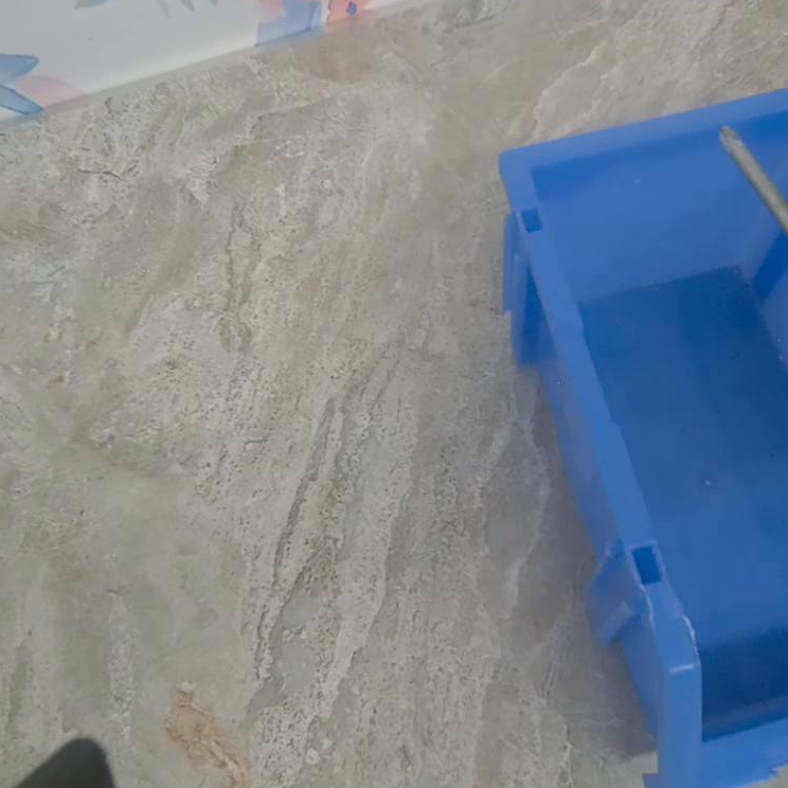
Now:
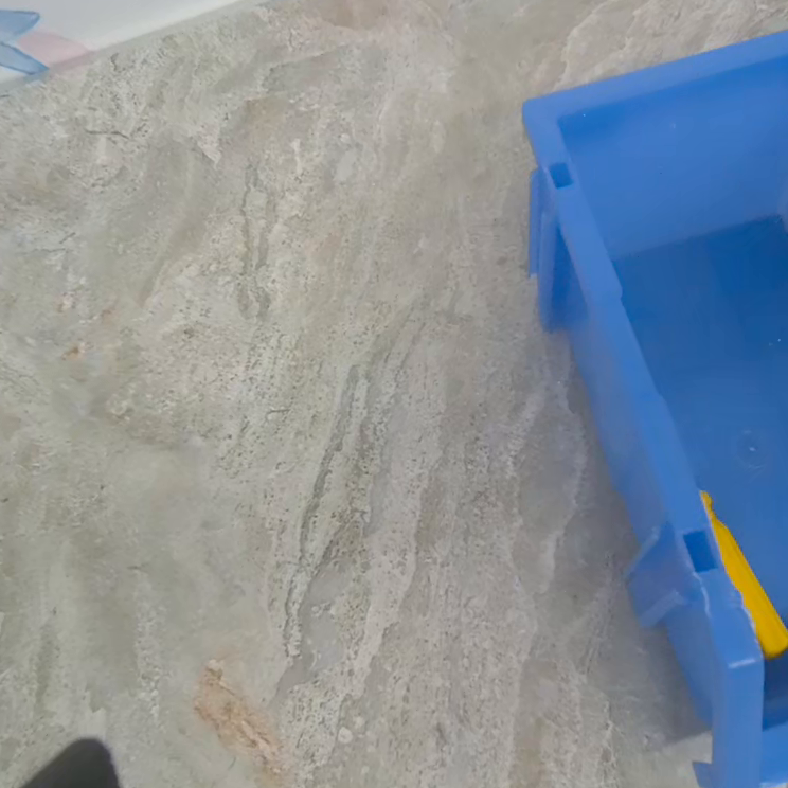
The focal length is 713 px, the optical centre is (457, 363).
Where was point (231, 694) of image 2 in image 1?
[202, 715]
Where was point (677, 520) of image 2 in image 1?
[627, 536]
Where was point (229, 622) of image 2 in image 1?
[202, 645]
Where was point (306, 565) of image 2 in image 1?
[279, 590]
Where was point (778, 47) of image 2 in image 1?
[725, 115]
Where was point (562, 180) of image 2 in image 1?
[533, 225]
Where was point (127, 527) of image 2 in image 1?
[105, 552]
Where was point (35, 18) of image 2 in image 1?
[33, 62]
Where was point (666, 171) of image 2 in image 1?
[626, 223]
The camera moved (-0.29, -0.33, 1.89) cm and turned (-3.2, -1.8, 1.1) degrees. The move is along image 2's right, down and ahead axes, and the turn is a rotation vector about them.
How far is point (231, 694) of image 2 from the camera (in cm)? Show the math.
Same point in image 1: (202, 715)
Lens distortion: small, but non-square pixels can throw off triangulation
Estimated depth ≈ 30.7 cm
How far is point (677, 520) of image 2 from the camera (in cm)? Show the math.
Same point in image 1: (627, 536)
Lens distortion: small, but non-square pixels can throw off triangulation
Estimated depth ≈ 21.1 cm
